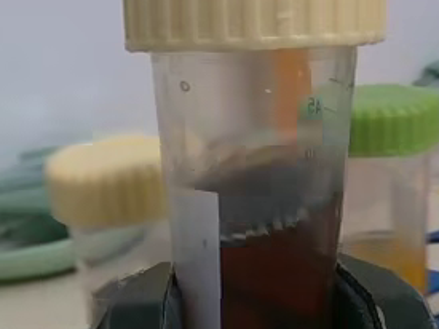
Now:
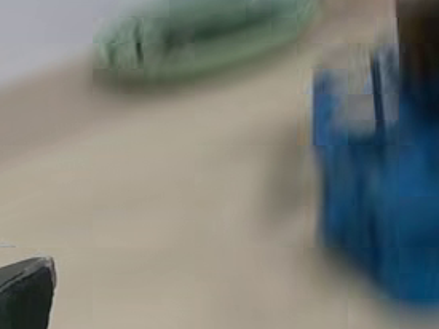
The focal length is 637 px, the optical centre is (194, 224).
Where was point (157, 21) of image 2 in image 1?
out of view
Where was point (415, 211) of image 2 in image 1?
out of view
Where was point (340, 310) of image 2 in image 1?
out of view
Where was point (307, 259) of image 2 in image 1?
out of view
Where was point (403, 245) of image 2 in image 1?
out of view
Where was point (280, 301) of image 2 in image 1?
out of view
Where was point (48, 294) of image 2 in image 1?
on the gripper
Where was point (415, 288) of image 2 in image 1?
out of view
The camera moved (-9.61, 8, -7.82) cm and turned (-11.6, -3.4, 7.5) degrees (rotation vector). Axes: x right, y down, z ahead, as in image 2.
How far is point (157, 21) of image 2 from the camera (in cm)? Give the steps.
Match in image 1: out of view, so can't triangulate
Estimated depth ≈ 49.3 cm
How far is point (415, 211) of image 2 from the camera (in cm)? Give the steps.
Match in image 1: out of view, so can't triangulate
Estimated depth ≈ 21.2 cm
